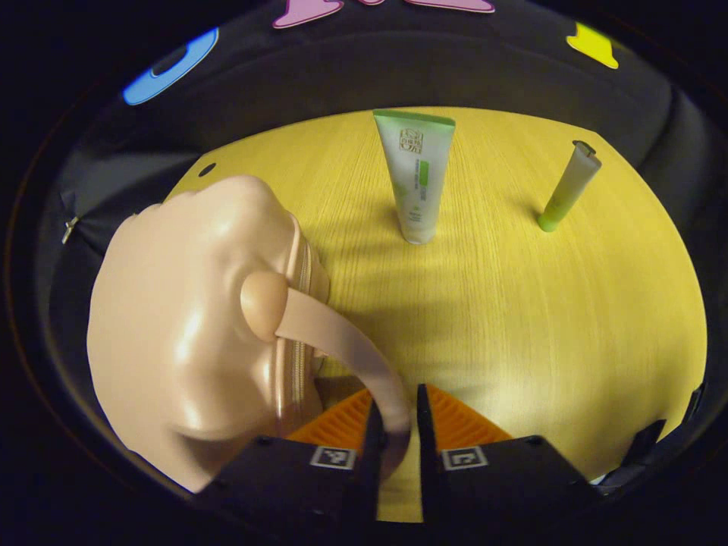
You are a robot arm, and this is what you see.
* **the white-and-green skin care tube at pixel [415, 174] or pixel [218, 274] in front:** pixel [218, 274]
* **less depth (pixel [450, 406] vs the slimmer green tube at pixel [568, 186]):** pixel [450, 406]
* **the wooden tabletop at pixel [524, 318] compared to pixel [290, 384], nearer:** pixel [290, 384]
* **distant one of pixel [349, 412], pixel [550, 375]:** pixel [550, 375]
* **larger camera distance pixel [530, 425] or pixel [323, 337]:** pixel [530, 425]
